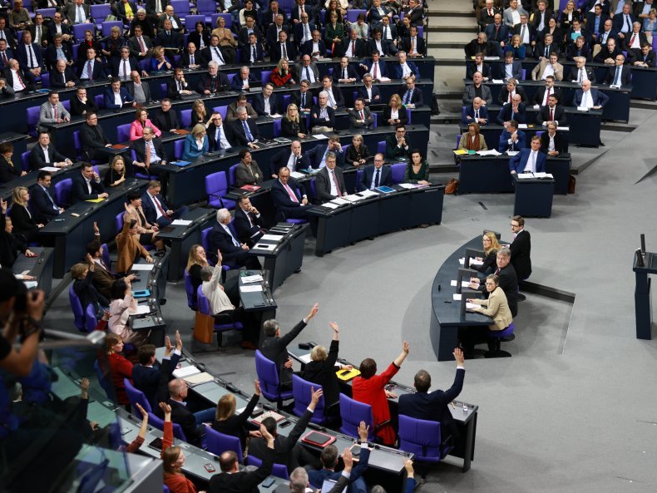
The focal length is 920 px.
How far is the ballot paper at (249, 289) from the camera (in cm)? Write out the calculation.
Edges: (239, 289), (263, 287)
True size ≈ 30.7 cm
Size in pixels = √((263 − 239)² + (289 − 287)²) = 24 px
Distance from the camera = focal length × true size / size in pixels = 920 × 30.7 / 24 = 1176.8 cm
